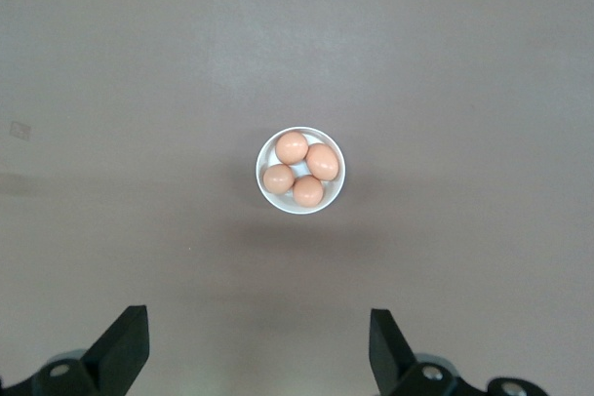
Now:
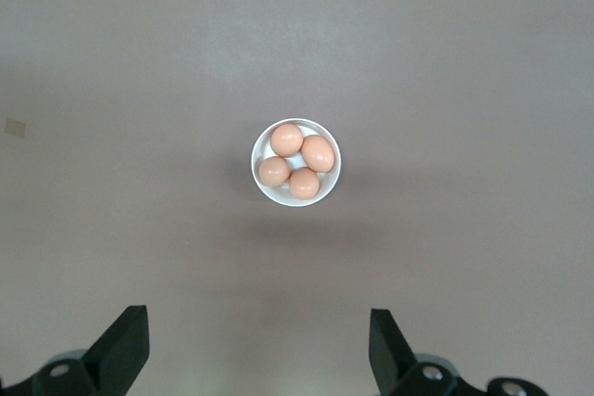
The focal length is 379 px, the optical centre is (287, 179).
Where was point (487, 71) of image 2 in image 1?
[490, 84]
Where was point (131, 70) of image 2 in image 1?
[138, 76]
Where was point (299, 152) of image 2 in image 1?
[304, 160]
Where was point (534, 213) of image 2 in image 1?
[534, 224]
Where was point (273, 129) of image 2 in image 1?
[278, 137]
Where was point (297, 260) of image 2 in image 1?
[298, 267]
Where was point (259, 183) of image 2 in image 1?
[264, 191]
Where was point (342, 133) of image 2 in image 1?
[347, 141]
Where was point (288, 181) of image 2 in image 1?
[292, 189]
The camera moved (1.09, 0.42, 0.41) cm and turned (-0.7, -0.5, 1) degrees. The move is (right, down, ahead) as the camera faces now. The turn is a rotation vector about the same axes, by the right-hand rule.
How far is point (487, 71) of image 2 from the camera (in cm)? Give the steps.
Match in image 1: (490, 84)
Lens distortion: small
Corrected for the turn = (490, 84) rotated by (0.7, 0.5, -1) degrees = (493, 75)
Shift in x = 493 - 487 = 6 px, too small to triangulate
Estimated depth: about 51.7 cm
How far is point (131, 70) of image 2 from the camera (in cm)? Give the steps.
Match in image 1: (138, 76)
Lens distortion: small
Corrected for the turn = (138, 76) rotated by (0.7, 0.5, -1) degrees = (140, 74)
Shift in x = 140 - 131 = 9 px, too small to triangulate
Estimated depth: about 53.1 cm
